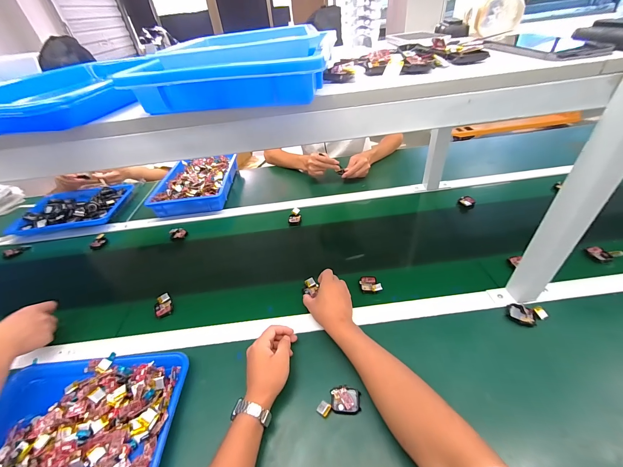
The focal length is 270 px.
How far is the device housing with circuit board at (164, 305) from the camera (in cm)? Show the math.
Endpoints: (163, 293), (163, 317)
Real size ≈ 5.4 cm
Size in the image = 317 - 293 = 24 px
Distance from the camera = focal length * real size / size in the image = 270 * 5.4 / 24 = 60.8 cm
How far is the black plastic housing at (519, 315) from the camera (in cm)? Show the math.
Endpoints: (506, 308), (536, 321)
Real size ≈ 6.2 cm
Size in the image = sqrt((536 - 506)^2 + (321 - 308)^2) = 33 px
Distance from the camera = focal length * real size / size in the image = 270 * 6.2 / 33 = 50.7 cm
